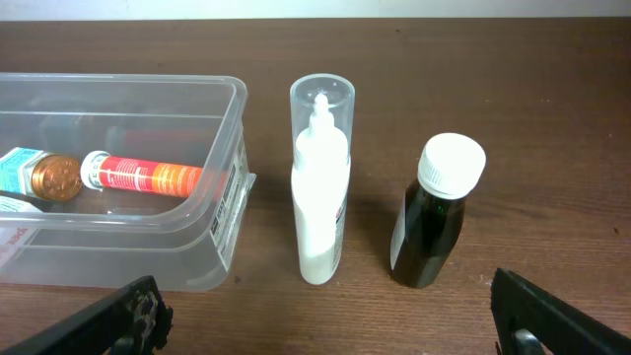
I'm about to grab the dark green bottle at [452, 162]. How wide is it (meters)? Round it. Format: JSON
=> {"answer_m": 0.03}
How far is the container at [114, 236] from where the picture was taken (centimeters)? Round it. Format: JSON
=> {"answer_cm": 16}
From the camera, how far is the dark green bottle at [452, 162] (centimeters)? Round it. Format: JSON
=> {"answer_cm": 15}
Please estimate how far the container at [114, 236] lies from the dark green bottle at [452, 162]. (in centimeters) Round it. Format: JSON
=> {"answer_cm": 17}
